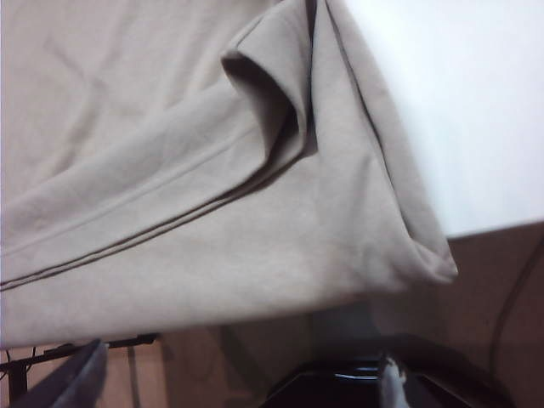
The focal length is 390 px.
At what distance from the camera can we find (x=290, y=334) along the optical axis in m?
1.00

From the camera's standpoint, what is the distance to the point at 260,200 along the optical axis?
0.578ft

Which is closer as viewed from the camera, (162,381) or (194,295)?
(194,295)

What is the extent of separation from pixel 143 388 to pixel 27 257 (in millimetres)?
1162

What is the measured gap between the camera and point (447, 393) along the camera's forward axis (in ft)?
2.38

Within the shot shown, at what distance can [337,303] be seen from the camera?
141 mm

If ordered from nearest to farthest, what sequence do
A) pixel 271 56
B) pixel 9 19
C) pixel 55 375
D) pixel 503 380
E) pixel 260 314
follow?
pixel 55 375, pixel 271 56, pixel 260 314, pixel 9 19, pixel 503 380

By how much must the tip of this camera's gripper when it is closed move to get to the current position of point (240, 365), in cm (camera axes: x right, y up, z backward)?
(-9.1, -41.6, -98.2)

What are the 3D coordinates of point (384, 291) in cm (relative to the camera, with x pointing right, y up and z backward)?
(3.6, -3.0, -13.1)

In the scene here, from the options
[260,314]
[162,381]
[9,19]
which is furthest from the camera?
[162,381]

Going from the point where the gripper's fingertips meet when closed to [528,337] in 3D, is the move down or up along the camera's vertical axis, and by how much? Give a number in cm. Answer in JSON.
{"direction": "down", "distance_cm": 21.6}

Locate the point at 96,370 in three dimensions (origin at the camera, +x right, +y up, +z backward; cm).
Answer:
(-4.1, -3.8, -8.8)

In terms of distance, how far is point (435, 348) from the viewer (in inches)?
32.01

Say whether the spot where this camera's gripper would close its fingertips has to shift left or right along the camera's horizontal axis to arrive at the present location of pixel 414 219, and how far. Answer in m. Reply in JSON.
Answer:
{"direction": "right", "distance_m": 0.055}

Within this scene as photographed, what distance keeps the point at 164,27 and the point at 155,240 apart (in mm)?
126

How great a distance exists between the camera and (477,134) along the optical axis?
5.44 inches

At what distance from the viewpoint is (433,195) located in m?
0.14

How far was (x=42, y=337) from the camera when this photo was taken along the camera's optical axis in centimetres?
27.1

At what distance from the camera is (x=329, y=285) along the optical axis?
0.458 feet

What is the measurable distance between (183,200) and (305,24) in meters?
0.10

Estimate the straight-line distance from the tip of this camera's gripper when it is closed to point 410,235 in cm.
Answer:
6.8

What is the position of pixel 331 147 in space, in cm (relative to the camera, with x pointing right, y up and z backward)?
(2.0, 2.0, -14.0)

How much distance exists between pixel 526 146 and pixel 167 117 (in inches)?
6.58

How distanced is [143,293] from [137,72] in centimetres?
13.4

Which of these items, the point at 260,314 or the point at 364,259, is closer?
the point at 364,259

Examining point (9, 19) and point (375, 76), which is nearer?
point (375, 76)

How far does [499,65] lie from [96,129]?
0.766 feet
